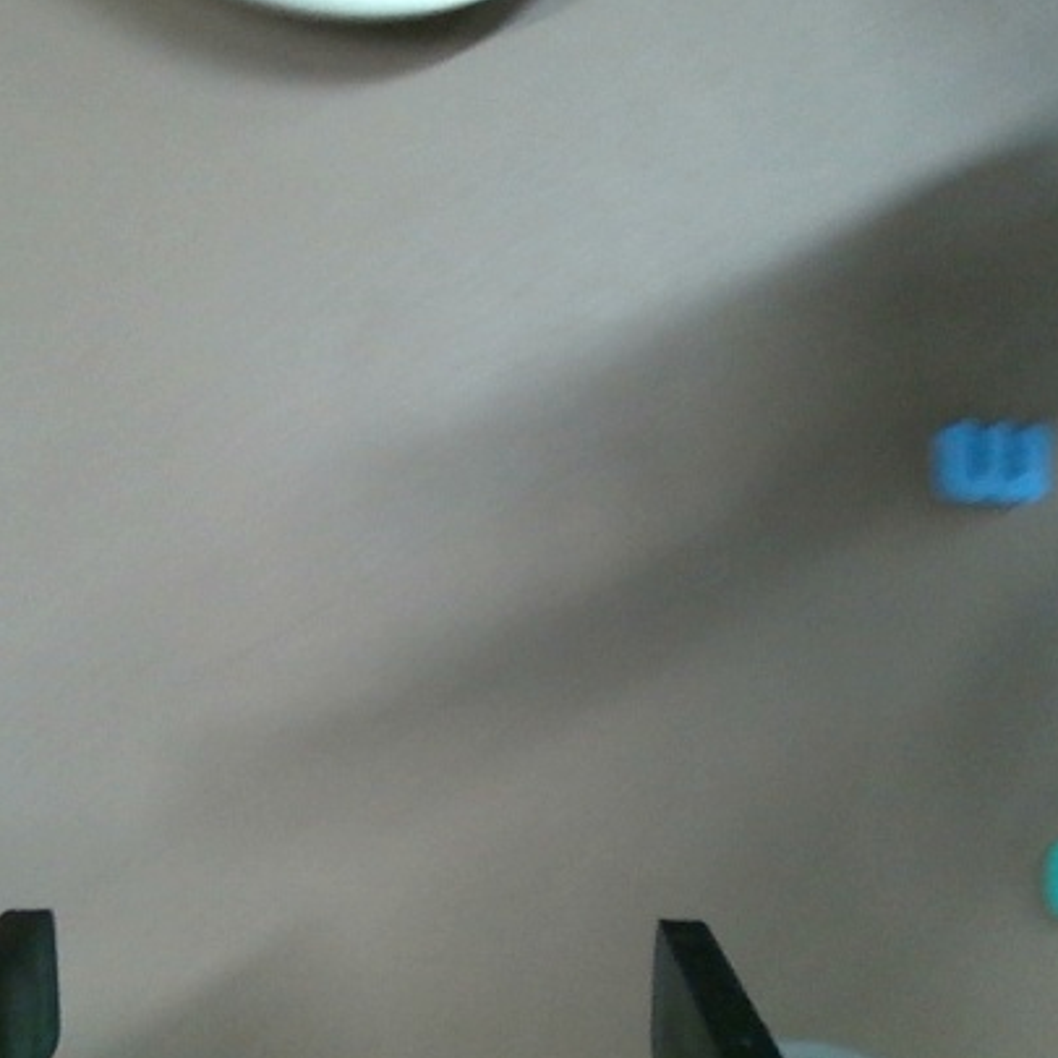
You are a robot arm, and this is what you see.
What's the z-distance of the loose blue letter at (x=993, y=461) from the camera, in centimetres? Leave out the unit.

31.9

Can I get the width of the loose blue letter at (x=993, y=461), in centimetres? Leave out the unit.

2.7

